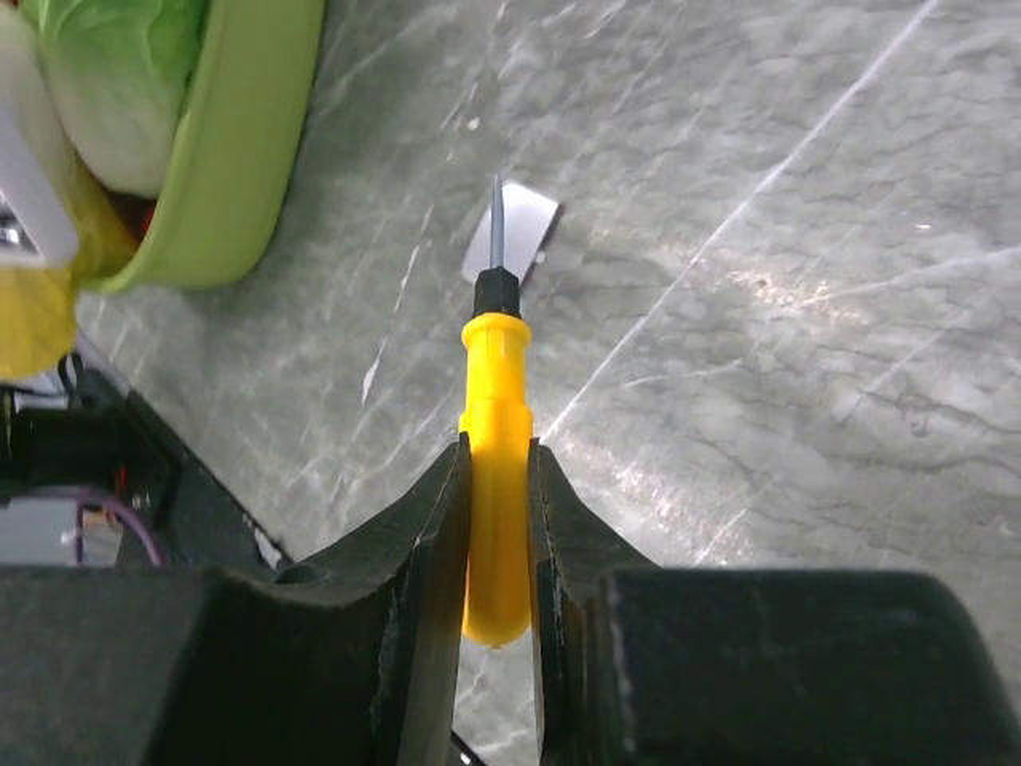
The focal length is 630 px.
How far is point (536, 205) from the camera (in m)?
0.270
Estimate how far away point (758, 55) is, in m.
0.223
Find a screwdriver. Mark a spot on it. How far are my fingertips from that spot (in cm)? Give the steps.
Where the fingertips would meet: pixel (500, 457), depth: about 14.9 cm
Screwdriver: pixel (498, 415), depth: about 15.3 cm
Ahead = object depth - fingertip depth = 15.3 - 14.9 = 0.4 cm
Right of the fingertips: about -0.1 cm
Down from the fingertips: about -1.0 cm
Straight-line distance = sqrt(ahead^2 + right^2 + down^2) = sqrt(0.4^2 + (-0.1)^2 + (-1.0)^2) = 1.1 cm
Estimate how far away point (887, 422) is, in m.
0.188
